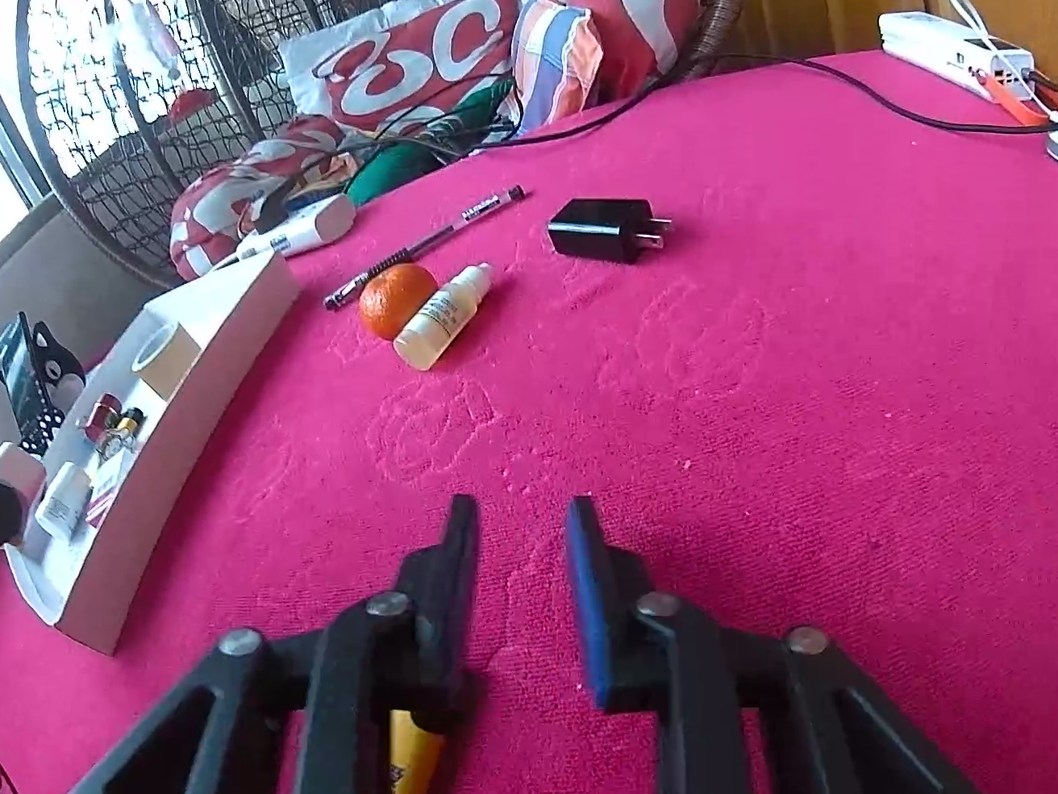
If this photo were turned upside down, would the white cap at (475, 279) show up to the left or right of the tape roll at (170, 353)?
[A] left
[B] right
A

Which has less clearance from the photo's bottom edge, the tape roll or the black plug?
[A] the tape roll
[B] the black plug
A

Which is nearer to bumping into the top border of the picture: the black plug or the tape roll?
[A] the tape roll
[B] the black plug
B

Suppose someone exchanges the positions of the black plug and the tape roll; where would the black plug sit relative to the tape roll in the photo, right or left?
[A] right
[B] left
B

